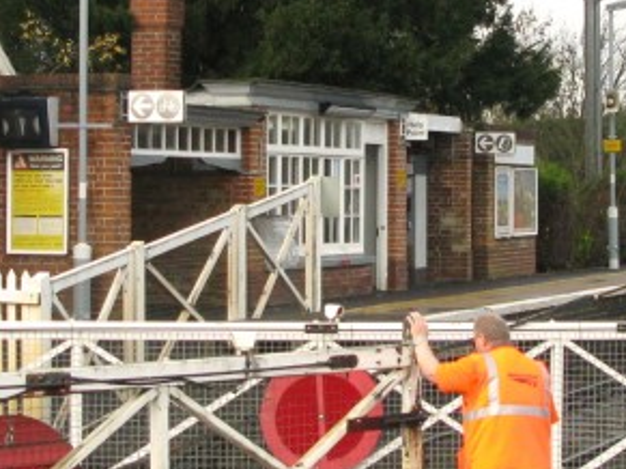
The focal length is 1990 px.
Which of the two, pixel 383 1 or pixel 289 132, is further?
pixel 383 1

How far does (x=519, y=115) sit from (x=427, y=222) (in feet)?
20.0

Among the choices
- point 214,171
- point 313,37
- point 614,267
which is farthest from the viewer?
point 614,267

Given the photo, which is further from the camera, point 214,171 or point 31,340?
point 214,171

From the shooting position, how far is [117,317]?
69.9 feet

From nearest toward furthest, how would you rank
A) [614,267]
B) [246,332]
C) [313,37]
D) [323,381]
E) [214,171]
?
1. [323,381]
2. [246,332]
3. [214,171]
4. [313,37]
5. [614,267]

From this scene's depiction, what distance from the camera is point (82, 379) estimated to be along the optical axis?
7.58 meters

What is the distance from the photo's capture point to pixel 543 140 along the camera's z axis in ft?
170

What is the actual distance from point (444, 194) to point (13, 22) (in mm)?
7850

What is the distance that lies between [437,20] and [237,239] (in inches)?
586

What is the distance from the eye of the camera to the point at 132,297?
1569 cm

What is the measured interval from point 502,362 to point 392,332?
3.60 m

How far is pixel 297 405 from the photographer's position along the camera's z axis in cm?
917

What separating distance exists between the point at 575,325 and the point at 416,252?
799 inches

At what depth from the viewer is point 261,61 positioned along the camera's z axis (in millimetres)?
30867

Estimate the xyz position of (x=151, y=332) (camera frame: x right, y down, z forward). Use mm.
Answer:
(-972, 591, 12047)

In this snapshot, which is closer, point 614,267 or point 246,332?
point 246,332

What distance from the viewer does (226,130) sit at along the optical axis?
25.6m

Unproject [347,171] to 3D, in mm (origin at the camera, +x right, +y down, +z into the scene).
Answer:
(497, -912, 28635)

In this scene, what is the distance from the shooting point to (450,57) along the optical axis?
32632mm

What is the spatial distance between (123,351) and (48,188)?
28.8 ft

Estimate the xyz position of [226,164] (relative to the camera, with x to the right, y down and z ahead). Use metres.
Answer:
(-1.08, -0.88, 25.18)

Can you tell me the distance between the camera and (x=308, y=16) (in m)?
30.4
